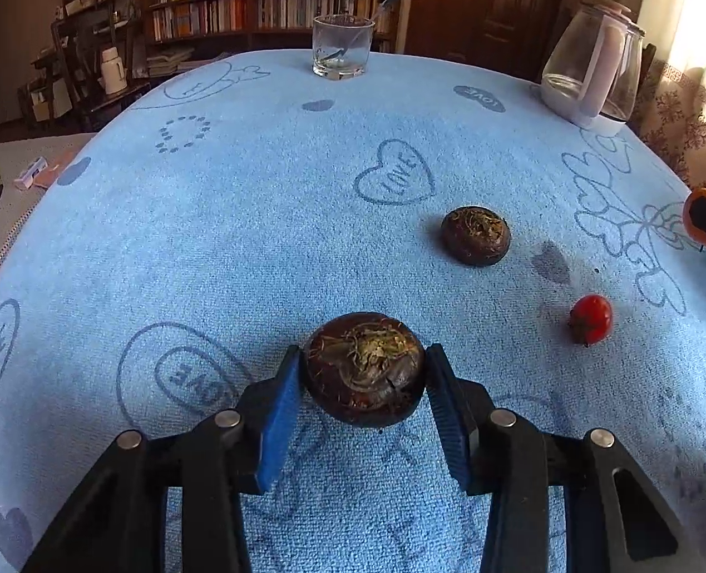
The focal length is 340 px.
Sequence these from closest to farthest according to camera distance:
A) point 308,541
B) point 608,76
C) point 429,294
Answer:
1. point 308,541
2. point 429,294
3. point 608,76

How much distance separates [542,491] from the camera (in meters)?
0.050

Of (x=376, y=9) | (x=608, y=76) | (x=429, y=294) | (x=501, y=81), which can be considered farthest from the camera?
(x=376, y=9)

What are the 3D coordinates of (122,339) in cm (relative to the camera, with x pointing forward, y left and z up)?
(13.8, 11.2, -2.8)

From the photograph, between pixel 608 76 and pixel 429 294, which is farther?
pixel 608 76

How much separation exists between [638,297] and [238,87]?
42.8 centimetres

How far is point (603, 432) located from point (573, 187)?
26.7 centimetres

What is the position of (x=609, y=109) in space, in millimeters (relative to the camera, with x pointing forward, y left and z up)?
(329, -358, 243)

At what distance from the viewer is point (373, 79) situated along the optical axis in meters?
0.362

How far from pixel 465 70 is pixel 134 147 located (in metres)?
0.461

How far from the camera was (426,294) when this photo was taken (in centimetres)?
17.4

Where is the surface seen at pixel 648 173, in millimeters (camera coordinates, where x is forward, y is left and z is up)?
(306, -389, 143)

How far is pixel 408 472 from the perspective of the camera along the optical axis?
0.386 ft

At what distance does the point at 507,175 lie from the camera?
253 millimetres

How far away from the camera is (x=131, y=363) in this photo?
132mm

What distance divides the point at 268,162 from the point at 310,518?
222 millimetres

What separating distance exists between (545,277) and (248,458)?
0.625ft

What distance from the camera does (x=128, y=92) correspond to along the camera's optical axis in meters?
1.278

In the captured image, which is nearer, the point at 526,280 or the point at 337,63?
the point at 526,280

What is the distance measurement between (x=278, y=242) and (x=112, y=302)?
0.100 m

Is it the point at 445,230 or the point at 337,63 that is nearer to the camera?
the point at 445,230

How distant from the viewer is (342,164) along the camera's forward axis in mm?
239

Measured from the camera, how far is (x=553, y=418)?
13.3cm
